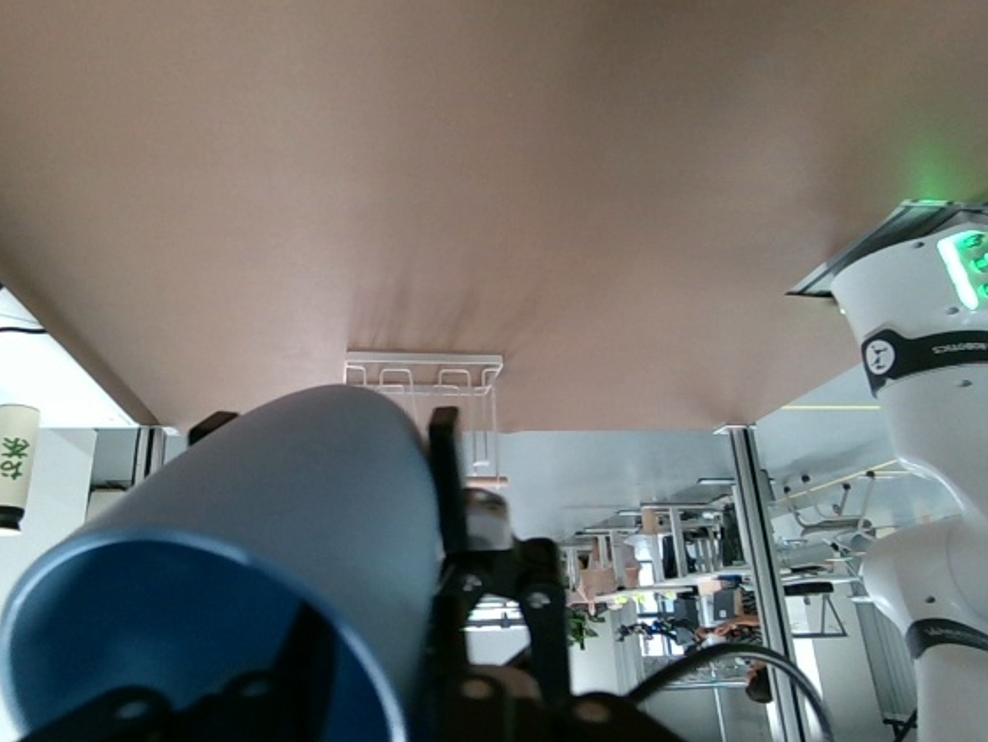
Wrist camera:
Where does the cup at [269, 547] sit relative to the end effector, in its frame, along all three axes? Answer in cm. Reply in plain English.

Reaching the cup at [269, 547] means the fingers travel 1.9 centimetres left, 3.6 centimetres up and 3.7 centimetres back.

